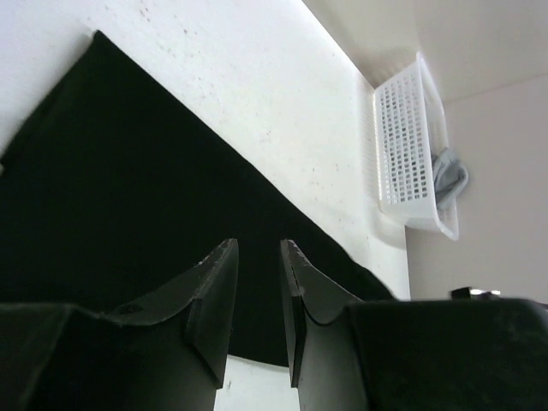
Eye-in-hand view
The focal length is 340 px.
Operator: Which is farther from the spot the photo was taken from, the spot at pixel (480, 267) or the spot at pixel (86, 139)?
Robot: The spot at pixel (480, 267)
Operator: Could you tell me how far apart the spot at pixel (341, 306) and the spot at pixel (480, 267) really are?
Robot: 78.1 centimetres
Operator: please estimate depth for the spot at pixel (341, 306)
Robot: 7.5 centimetres
Operator: Is the spot at pixel (321, 278) more remote from the camera than the spot at pixel (352, 70)? Answer yes or no.
Robot: No
Operator: Based on this photo, what's the distance between the spot at pixel (321, 278) and the spot at pixel (86, 139)?
Robot: 19.2 centimetres
Operator: Tell me the distance between the camera and the spot at pixel (222, 63).
Robot: 34.0 centimetres
Operator: Could you estimate how far the spot at pixel (136, 312) is from the camera?
Robot: 7.0 centimetres
